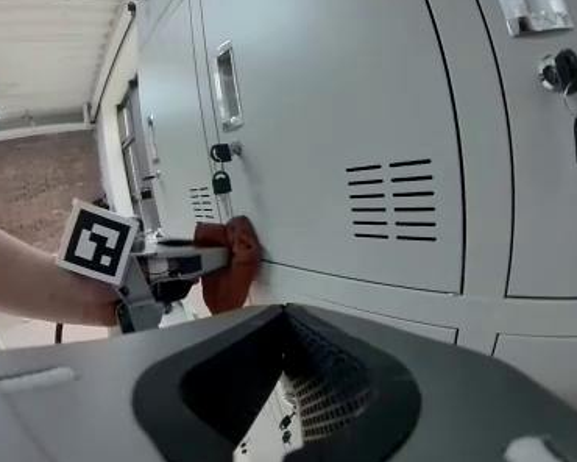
Q1. how far away is the spot at pixel x=100, y=155 from the cloth near x=231, y=289
[millimeters] Just the number.
A1. 4878

Q2. What's the z-distance of the cloth near x=231, y=289 from the camera (millimeters)? Just the number.
A2. 296

Q3. distance camera the spot at pixel x=326, y=194
[millimeters] Just the number.
A3. 204

Q4. Which lies at a shorter distance from the camera: the spot at pixel x=234, y=174 or the spot at pixel x=495, y=248?
A4. spot at pixel x=495, y=248

Q5. Tell me how far into the scene the spot at pixel x=119, y=89 sits, measured from the camera. [millimeters] Just the number.
A5. 2662

